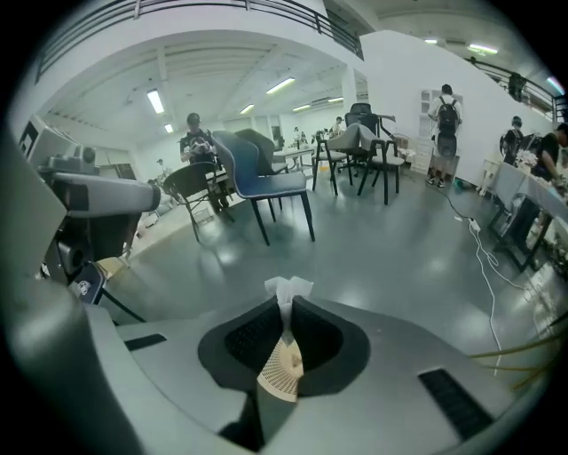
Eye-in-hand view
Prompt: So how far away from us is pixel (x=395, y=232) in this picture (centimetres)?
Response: Pixel (x=395, y=232) sits about 93.4 centimetres away.

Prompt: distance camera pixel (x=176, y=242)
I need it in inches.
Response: Estimated at 52.4 inches.

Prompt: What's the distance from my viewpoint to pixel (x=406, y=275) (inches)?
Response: 25.2 inches, roughly.

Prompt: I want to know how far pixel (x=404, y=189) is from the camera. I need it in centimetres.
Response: The depth is 154.3 centimetres.

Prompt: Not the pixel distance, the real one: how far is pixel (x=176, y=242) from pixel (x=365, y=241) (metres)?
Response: Just about 1.956 metres.

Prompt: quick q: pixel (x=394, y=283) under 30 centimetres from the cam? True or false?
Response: False

